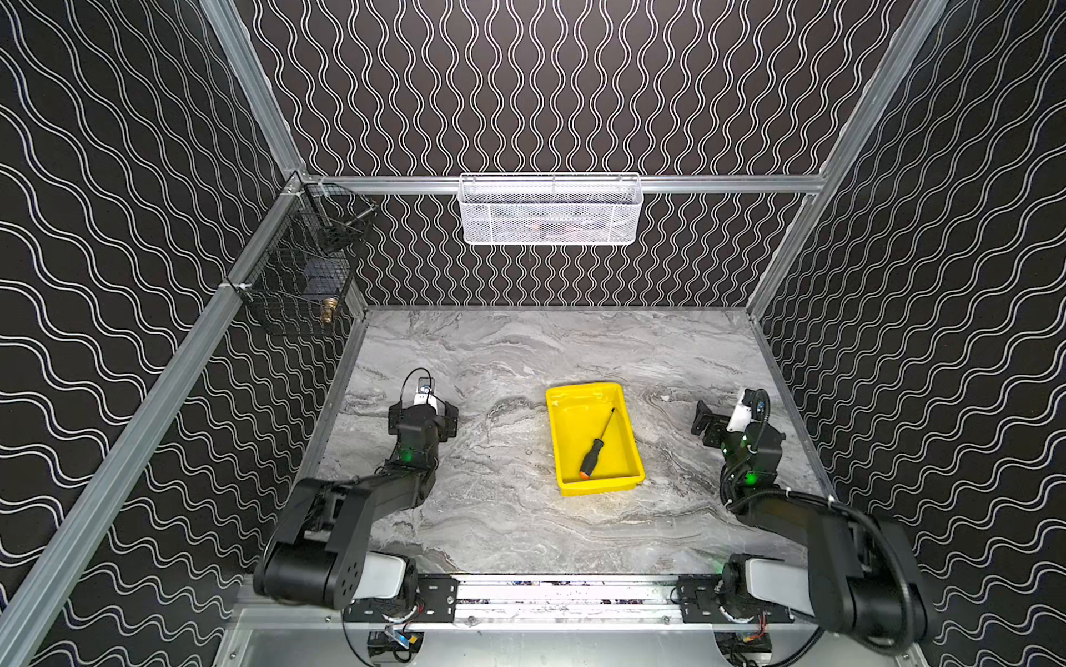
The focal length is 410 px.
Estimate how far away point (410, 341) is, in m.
1.158
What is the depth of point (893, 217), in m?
0.780
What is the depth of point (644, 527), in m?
0.847
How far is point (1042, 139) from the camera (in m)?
0.540
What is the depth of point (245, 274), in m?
0.737
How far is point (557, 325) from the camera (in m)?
1.187
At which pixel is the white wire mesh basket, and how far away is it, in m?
(558, 209), 0.614 m
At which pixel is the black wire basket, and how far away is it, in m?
(299, 279), 0.958 m
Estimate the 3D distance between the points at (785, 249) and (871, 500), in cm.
61.6
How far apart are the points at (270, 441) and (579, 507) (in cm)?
65.9
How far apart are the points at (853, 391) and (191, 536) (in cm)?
124.7
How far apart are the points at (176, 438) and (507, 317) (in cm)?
77.6
